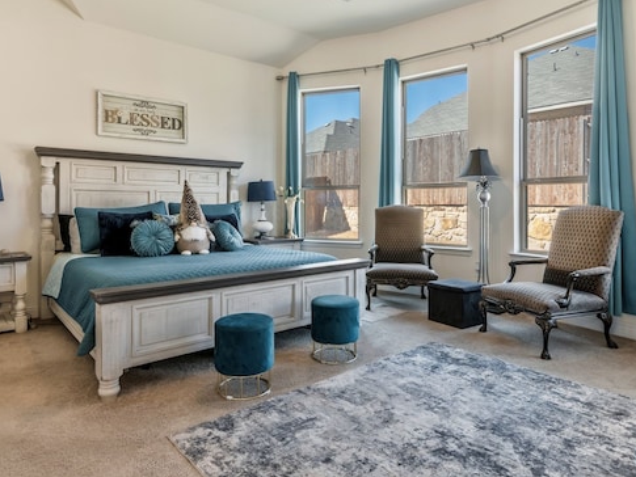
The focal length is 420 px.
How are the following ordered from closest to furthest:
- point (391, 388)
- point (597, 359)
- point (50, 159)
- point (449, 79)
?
point (391, 388), point (597, 359), point (50, 159), point (449, 79)

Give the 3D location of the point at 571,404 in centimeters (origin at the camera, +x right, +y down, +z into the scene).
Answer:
(143, 94, 241)

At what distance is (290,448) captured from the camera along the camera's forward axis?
1946 mm

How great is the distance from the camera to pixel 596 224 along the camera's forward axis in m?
3.56

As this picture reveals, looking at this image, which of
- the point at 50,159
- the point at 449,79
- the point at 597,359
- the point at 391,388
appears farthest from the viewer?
the point at 449,79

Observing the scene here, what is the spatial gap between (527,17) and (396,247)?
2751 millimetres

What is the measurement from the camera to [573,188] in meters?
4.22

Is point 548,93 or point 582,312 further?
point 548,93

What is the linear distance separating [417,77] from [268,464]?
4.87 meters

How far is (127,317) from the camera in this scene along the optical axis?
2545 mm

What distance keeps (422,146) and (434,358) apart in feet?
10.1

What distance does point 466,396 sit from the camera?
2.50 meters

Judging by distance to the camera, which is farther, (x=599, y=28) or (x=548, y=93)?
(x=548, y=93)

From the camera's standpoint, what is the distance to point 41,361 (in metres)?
3.07

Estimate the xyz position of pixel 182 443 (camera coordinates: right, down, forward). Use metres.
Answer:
(-0.63, 0.96, 1.98)

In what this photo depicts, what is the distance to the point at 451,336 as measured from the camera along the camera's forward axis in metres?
3.70

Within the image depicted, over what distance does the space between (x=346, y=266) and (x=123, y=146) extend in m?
2.94

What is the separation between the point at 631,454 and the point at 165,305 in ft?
8.41

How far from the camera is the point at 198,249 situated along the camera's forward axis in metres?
3.82

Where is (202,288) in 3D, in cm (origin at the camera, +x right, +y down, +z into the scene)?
(-77, 34, 283)

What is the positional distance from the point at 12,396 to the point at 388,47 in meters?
5.22

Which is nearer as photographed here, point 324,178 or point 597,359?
point 597,359

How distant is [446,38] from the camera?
5006 millimetres
